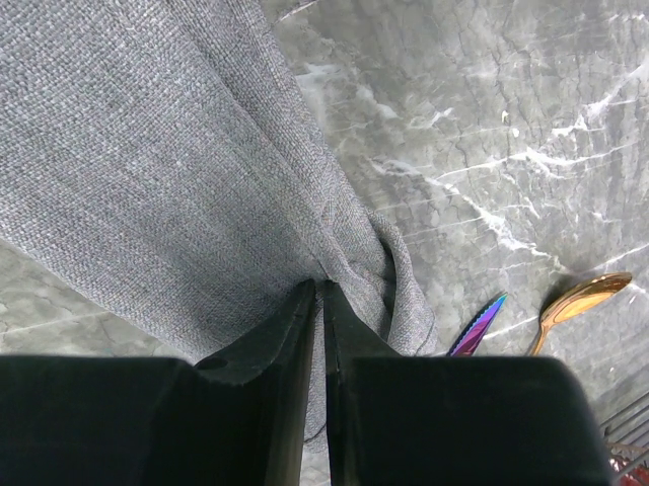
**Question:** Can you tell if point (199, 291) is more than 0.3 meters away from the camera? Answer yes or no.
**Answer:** no

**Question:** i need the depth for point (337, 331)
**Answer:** It's 9 centimeters away.

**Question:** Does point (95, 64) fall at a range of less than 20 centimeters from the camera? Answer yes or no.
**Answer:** yes

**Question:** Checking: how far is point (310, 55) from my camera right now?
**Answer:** The depth is 12 centimeters.

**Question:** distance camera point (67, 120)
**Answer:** About 10 centimeters.

